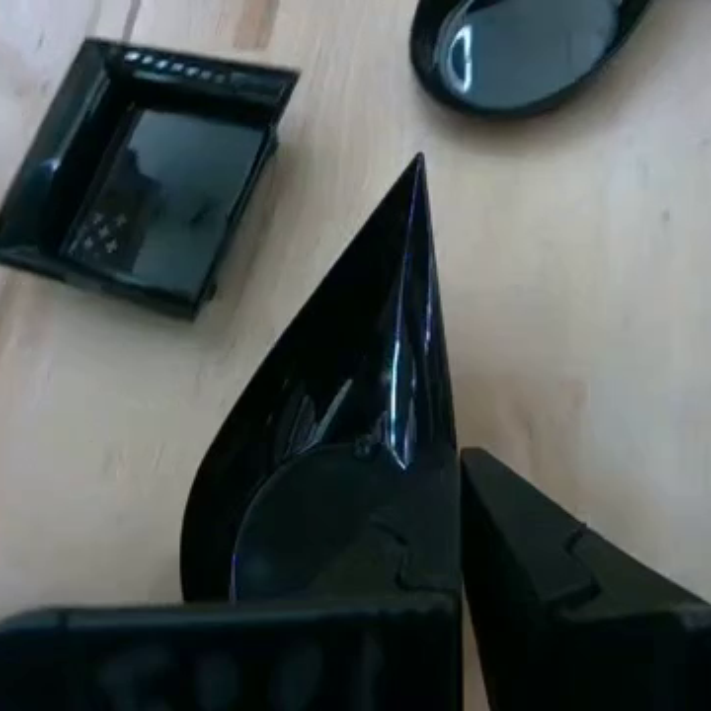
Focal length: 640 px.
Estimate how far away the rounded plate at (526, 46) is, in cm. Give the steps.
True size ≈ 4.5 cm
Edges: (411, 59), (607, 59)
Size in the image = 607 - 411 = 196 px
Depth = focal length * true size / size in the image = 640 * 4.5 / 196 = 14.7 cm
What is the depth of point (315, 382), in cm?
11.7
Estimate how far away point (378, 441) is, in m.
0.12
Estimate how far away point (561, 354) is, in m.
0.13
